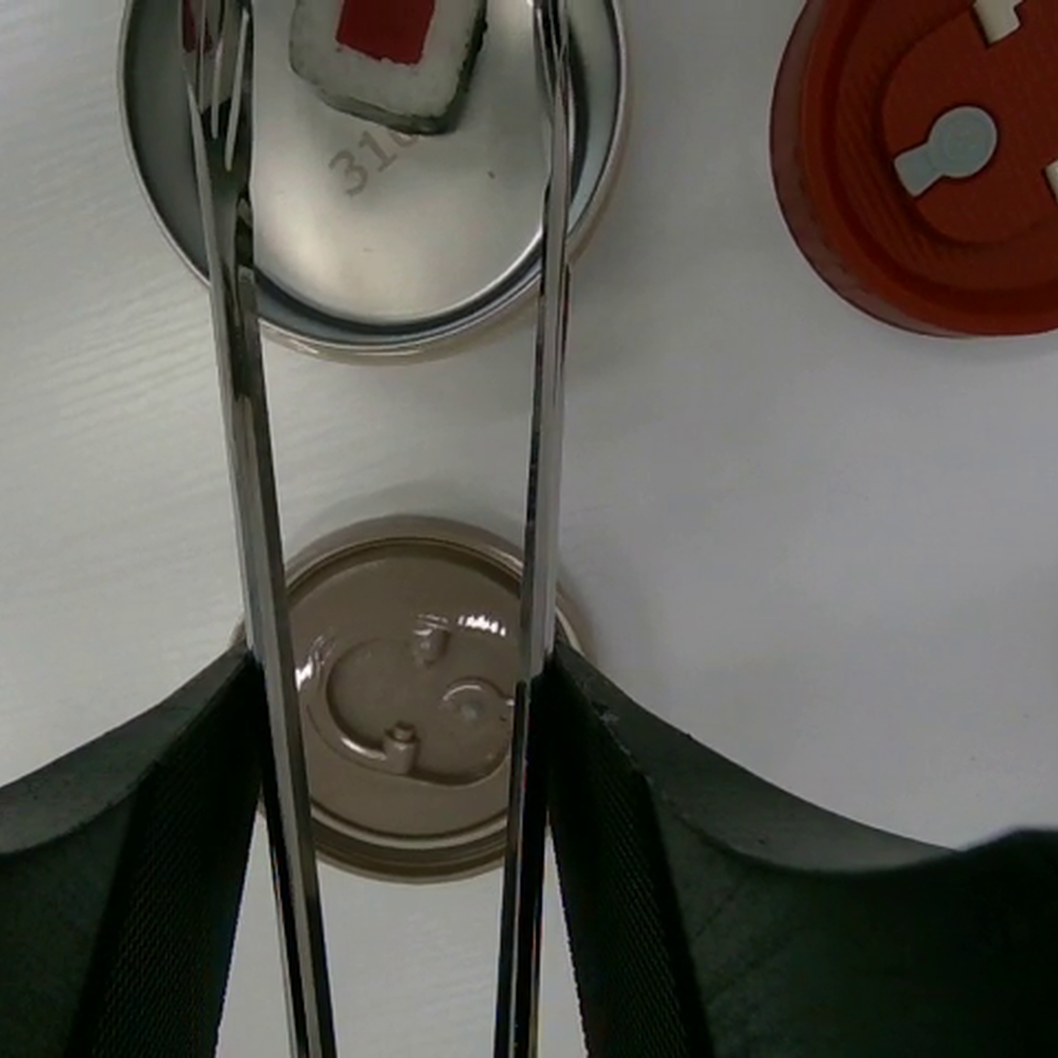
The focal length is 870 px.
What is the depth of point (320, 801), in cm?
27.7
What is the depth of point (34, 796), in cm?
8.2
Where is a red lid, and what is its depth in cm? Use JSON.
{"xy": [953, 131], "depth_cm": 21.0}
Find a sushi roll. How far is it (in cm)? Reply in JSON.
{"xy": [384, 60], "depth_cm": 20.0}
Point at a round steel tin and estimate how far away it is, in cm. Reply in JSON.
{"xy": [404, 605], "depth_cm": 26.0}
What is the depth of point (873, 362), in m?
0.242
